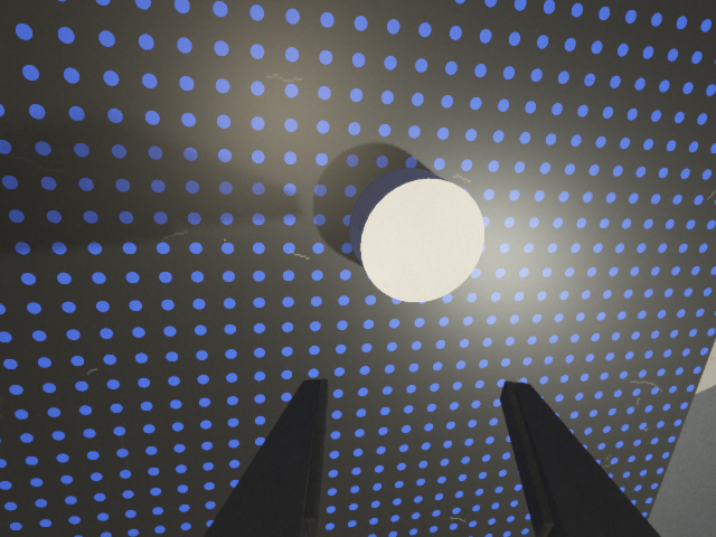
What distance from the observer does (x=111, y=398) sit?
0.187 metres

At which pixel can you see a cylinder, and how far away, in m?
(416,234), 0.164 m

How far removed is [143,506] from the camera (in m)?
0.209

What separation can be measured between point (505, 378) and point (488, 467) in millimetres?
53

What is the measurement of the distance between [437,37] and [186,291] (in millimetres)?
128

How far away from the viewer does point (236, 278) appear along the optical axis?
0.180m

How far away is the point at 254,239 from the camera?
176 mm

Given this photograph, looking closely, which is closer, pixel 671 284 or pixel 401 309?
pixel 401 309

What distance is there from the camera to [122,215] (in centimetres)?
16.4

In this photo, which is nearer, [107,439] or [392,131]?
[392,131]

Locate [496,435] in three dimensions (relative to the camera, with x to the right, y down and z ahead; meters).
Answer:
(0.069, 0.083, 0.236)

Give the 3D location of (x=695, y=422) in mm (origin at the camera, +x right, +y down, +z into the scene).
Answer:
(1201, 548, 1687)

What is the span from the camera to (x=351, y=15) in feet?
0.510

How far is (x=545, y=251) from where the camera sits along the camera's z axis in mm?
203

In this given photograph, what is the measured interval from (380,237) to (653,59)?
128 mm

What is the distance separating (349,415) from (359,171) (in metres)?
0.109

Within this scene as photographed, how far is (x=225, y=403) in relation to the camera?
0.651ft
